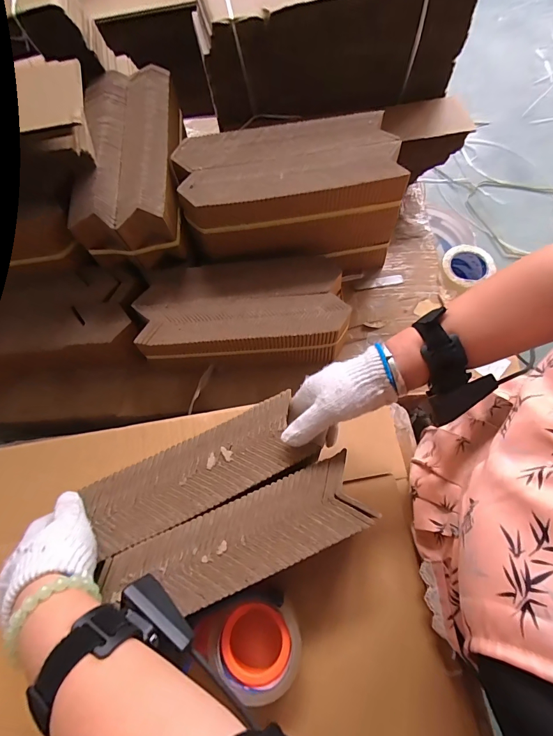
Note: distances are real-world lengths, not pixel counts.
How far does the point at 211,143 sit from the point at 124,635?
638 mm

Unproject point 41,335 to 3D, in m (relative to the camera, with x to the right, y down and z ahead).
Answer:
(-0.377, -0.052, 0.576)

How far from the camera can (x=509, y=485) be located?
239 mm

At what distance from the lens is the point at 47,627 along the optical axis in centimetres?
24.0

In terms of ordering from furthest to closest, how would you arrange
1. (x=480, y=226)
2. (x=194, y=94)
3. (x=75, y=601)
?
(x=480, y=226) → (x=194, y=94) → (x=75, y=601)

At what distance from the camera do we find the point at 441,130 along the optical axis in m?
0.680

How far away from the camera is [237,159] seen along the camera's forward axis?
565mm

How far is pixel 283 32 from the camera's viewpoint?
570mm

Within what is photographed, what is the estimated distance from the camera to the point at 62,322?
0.590 meters

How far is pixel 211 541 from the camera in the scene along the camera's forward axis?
1.154 ft

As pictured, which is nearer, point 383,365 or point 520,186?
point 383,365

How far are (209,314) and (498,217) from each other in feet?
5.978

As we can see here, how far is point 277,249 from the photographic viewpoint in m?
0.637

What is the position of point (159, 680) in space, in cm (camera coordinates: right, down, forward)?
(-7.1, 18.9, 21.7)

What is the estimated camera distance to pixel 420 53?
0.665 metres

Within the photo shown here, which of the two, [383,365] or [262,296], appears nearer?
[383,365]

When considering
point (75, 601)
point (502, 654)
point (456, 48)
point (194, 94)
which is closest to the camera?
point (502, 654)

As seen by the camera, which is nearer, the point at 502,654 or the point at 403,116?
the point at 502,654

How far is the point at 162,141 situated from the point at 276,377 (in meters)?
0.438

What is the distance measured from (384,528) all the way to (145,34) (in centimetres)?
137.0

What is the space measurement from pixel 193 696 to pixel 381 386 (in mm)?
271

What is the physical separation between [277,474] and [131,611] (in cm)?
16.7

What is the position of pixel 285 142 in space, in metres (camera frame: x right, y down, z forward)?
(0.014, -0.358, 0.568)
